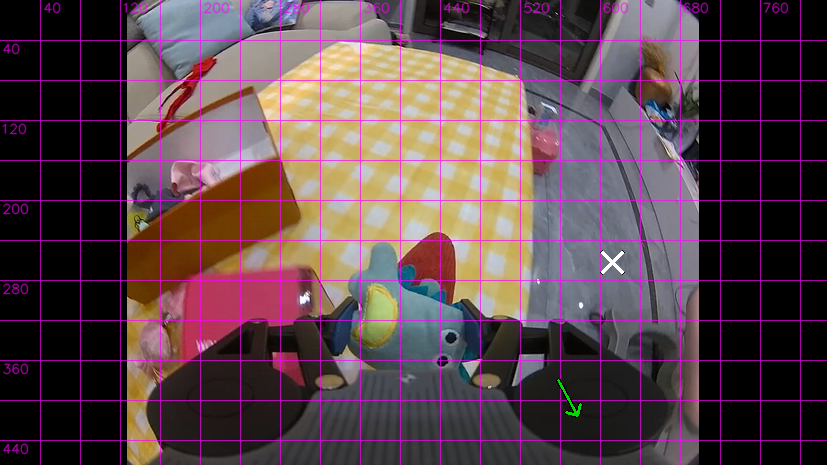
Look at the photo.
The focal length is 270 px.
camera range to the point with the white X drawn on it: 818mm
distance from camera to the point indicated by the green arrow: 42mm
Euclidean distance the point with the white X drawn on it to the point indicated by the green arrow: 1078mm
